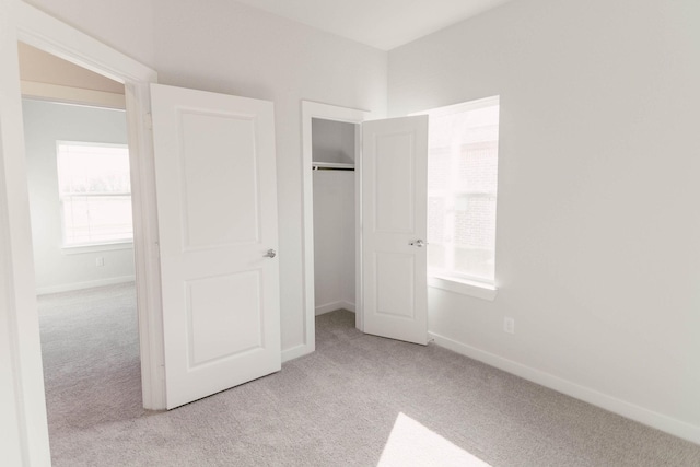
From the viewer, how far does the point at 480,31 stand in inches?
117

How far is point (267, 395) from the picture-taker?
8.62ft

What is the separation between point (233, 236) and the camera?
267cm

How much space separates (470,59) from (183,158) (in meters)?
2.36

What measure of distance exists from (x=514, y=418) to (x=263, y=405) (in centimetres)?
163

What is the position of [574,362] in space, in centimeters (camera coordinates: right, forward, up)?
(155, 257, -89)

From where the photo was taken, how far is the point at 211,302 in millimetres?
2600

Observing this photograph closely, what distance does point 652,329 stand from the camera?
2232mm

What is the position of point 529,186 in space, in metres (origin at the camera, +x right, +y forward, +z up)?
(1.33, 2.75, 0.35)

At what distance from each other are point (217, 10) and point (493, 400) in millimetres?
3332

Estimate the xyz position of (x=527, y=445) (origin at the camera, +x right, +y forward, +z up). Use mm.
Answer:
(991, 2074, -1184)

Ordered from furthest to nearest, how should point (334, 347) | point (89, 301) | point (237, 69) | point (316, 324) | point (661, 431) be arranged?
1. point (89, 301)
2. point (316, 324)
3. point (334, 347)
4. point (237, 69)
5. point (661, 431)

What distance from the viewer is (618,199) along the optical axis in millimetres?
2320

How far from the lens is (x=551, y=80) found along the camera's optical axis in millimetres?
2576

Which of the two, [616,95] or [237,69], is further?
[237,69]

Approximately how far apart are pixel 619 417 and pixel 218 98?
3317mm

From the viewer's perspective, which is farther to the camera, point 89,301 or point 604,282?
point 89,301

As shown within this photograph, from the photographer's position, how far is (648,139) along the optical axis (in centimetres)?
219

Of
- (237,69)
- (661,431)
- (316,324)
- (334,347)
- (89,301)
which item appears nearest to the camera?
(661,431)

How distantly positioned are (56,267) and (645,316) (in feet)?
22.4

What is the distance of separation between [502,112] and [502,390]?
2.07m

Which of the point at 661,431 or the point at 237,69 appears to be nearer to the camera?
the point at 661,431

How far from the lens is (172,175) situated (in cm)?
238
